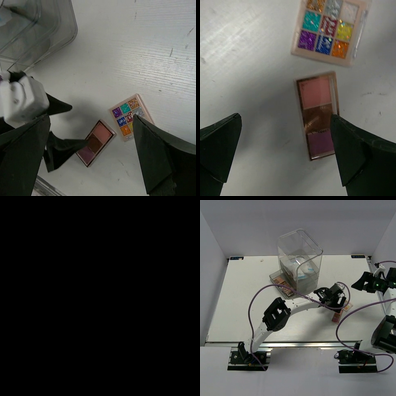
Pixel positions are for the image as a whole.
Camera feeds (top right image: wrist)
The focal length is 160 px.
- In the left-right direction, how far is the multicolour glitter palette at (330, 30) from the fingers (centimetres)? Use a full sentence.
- The lateral offset of the multicolour glitter palette at (330, 30) from the gripper fingertips is 4.7cm right.
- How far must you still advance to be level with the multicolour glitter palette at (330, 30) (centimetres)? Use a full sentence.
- Along the tool axis, the multicolour glitter palette at (330, 30) sits beyond the tool tip by 8.3cm.
